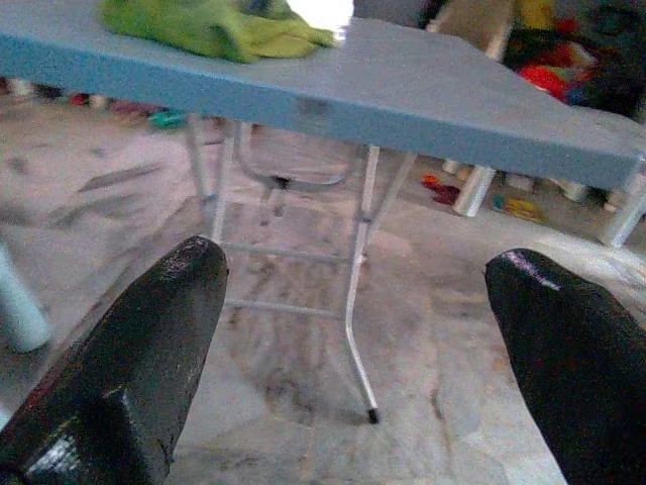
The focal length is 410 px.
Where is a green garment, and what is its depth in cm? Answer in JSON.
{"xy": [240, 30], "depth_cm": 40.4}
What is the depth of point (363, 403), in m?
0.95
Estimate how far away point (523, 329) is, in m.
0.09
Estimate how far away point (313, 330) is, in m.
1.10
